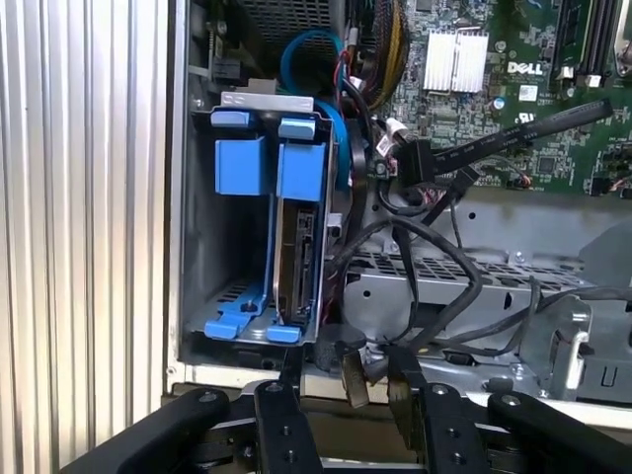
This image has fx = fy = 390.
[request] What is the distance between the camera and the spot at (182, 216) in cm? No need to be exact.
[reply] Depth: 18 cm.
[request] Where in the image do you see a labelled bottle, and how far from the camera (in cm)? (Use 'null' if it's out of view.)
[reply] null
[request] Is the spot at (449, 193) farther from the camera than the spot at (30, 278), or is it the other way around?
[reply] The spot at (30, 278) is farther.
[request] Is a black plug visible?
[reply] yes
